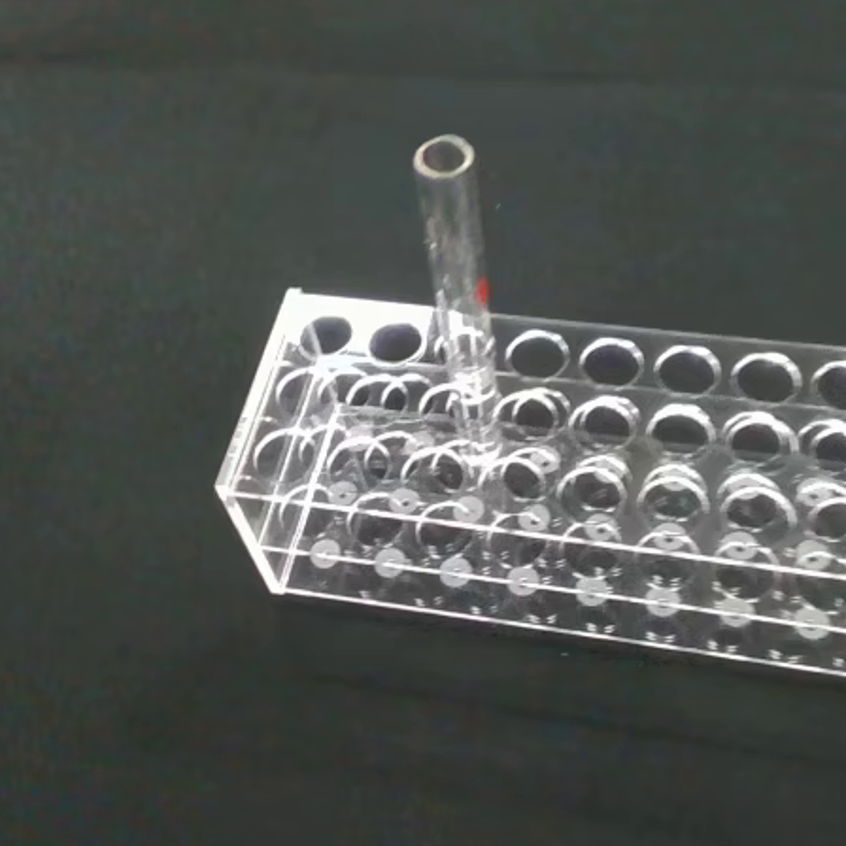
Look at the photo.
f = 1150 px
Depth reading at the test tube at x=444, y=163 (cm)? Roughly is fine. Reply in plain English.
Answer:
Relative to the camera, the test tube at x=444, y=163 sits at a depth of 32cm.
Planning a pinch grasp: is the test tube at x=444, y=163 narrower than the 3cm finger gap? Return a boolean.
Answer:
True
